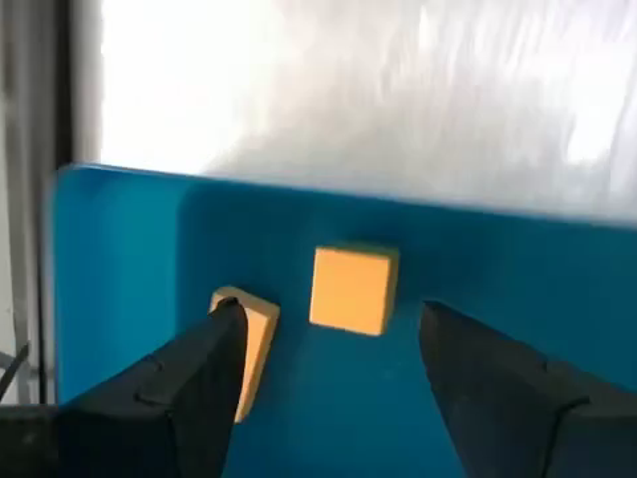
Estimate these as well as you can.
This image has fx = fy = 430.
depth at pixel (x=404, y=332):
21.8cm
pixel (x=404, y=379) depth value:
22.4cm
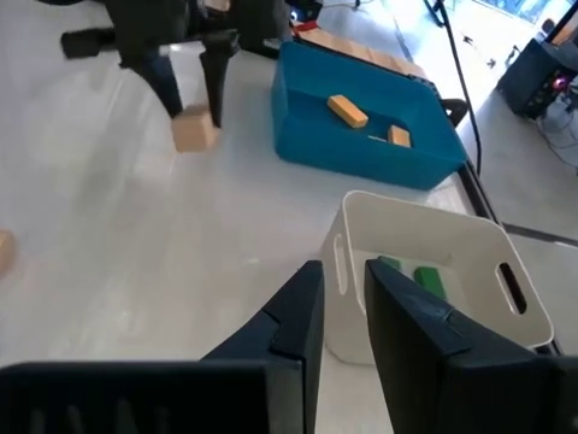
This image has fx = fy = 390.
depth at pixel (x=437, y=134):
55.6cm
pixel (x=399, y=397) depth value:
7.9cm
